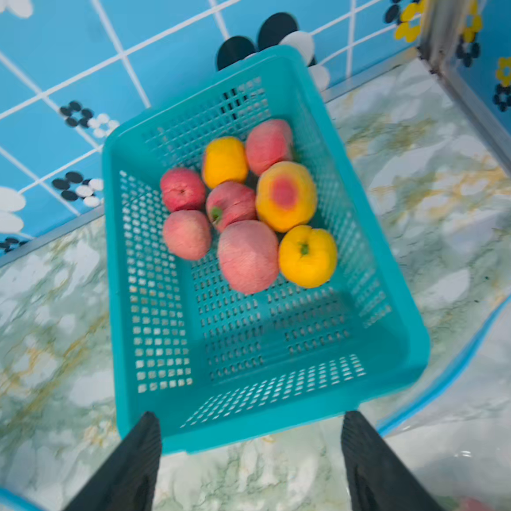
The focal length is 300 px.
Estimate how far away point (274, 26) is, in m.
0.362
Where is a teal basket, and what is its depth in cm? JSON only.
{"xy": [239, 367], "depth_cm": 34.6}
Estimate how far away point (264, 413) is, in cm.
22.8
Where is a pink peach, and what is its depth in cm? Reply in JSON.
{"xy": [186, 231], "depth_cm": 35.9}
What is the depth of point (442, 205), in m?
0.338
